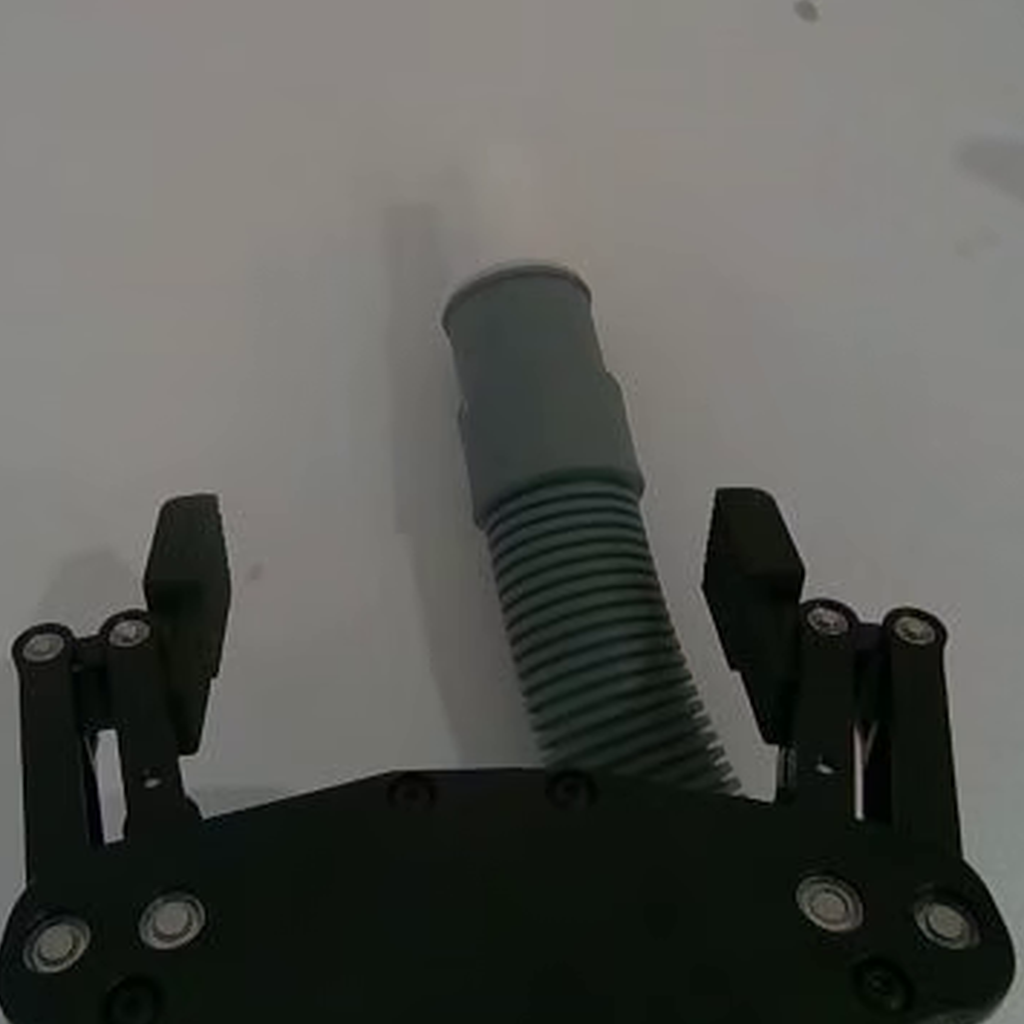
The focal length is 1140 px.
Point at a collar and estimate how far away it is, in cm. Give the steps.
Location: (532, 382)
Opposite edges: (460, 403), (610, 373)
Apparent size = √((610 - 460)² + (403 - 373)²) = 153 px
Physical size ≈ 2.5 cm
Distance = focal length · physical size / apparent size = 1140 · 2.5 / 153 = 18.6 cm
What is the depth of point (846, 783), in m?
0.126
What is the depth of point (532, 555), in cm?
17.2
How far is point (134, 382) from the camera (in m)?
0.234
